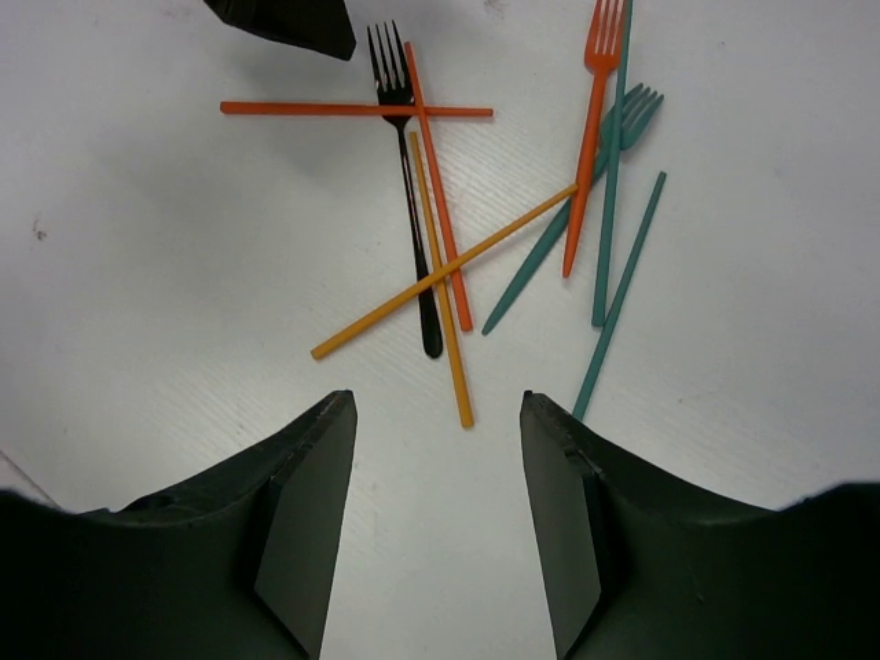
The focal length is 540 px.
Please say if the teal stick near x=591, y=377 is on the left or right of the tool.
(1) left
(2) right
2
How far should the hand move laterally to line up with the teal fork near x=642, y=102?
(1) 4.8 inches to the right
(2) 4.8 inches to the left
1
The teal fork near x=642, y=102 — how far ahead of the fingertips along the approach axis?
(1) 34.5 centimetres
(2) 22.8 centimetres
2
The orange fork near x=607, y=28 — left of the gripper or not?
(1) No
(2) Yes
1
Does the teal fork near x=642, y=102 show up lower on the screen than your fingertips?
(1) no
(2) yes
1
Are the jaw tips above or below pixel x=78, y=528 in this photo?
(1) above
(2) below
1
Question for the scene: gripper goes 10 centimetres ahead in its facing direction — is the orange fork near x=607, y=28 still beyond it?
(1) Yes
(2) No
1
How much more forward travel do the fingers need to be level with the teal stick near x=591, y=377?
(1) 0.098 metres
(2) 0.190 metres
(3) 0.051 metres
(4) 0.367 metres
1
